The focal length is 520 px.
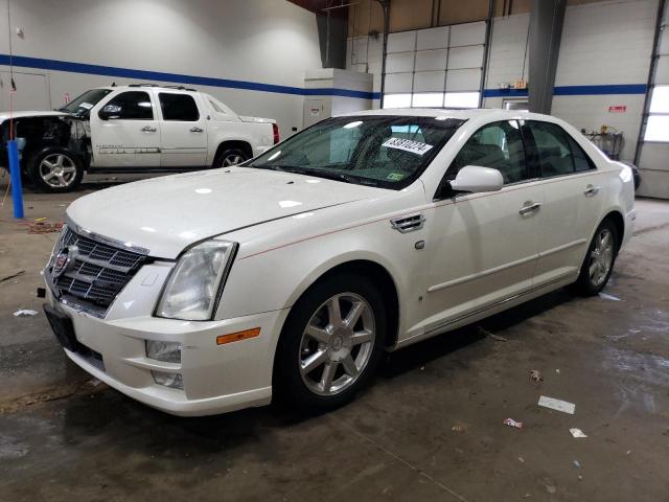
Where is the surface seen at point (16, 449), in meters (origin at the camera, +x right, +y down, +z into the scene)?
(-1.30, 0.81, 2.13)

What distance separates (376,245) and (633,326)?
257 cm

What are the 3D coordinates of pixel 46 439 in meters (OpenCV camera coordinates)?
(-1.21, 0.79, 2.20)

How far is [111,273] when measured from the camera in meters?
2.11

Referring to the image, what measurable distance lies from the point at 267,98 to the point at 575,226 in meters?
14.0

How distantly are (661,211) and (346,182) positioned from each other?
996 cm

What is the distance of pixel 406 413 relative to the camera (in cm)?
253

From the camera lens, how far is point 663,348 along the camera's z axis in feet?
11.5

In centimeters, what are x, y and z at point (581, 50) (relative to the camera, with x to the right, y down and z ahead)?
(626, -507, 1323)

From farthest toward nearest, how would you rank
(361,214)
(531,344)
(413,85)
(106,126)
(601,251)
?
(413,85), (106,126), (601,251), (531,344), (361,214)

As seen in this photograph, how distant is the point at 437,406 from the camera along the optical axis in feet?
8.57

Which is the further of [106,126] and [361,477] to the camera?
[106,126]

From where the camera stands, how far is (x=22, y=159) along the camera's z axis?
8.13 m

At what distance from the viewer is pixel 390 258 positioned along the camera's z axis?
2.48m

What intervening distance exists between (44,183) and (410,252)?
763cm

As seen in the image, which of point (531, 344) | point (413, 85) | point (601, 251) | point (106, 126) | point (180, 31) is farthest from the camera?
point (413, 85)

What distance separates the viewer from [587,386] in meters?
2.92

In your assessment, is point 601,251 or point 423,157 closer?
point 423,157

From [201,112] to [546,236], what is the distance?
297 inches

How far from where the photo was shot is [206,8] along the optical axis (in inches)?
563

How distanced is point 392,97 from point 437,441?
54.5 feet

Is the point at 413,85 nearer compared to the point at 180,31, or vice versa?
the point at 180,31

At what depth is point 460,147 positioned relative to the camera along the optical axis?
9.51ft
